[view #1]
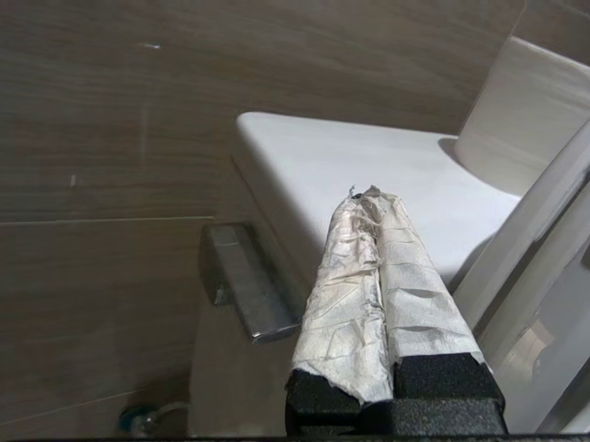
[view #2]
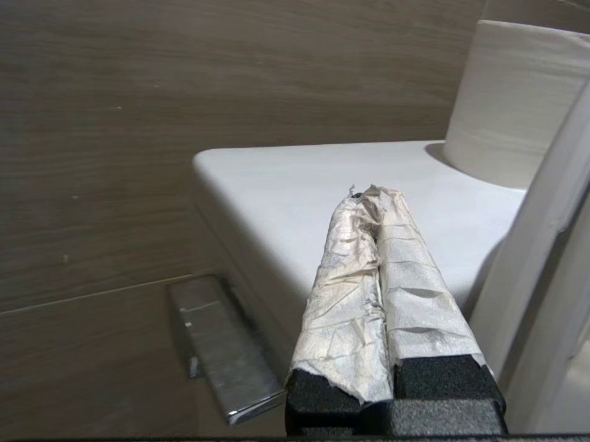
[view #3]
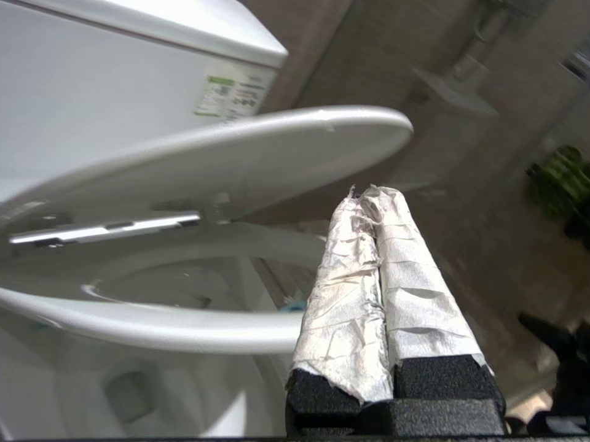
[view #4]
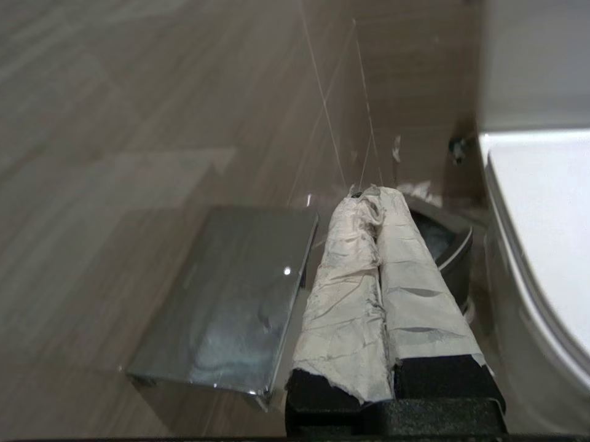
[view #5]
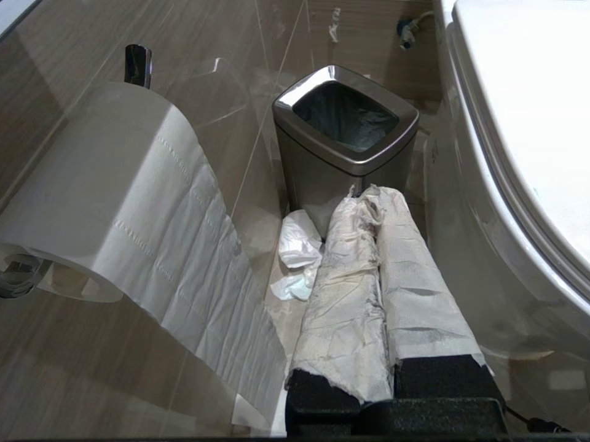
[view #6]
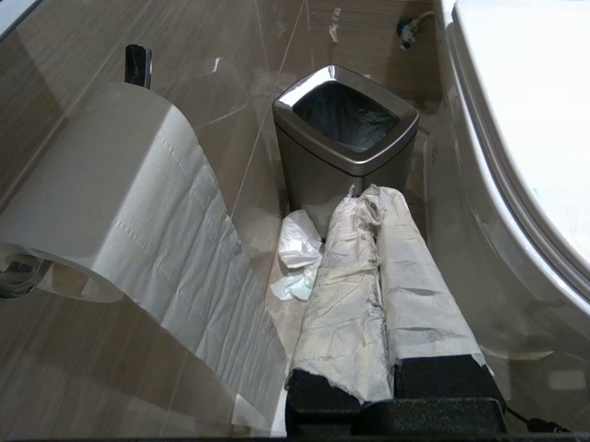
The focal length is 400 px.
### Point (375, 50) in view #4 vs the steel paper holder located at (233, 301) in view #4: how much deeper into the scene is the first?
That's about 0.70 metres.

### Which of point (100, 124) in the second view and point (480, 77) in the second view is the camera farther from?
Point (100, 124) in the second view, it's more distant.

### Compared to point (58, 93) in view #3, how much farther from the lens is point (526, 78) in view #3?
I'd say 0.75 metres.

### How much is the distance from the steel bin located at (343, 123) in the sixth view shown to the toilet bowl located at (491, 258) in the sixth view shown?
Looks like 0.43 metres.

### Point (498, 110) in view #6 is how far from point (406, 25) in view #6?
About 0.61 metres apart.

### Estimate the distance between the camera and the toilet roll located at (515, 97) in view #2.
The toilet roll located at (515, 97) in view #2 sits about 0.26 metres away.

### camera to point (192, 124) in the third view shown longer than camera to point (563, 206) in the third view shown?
No.

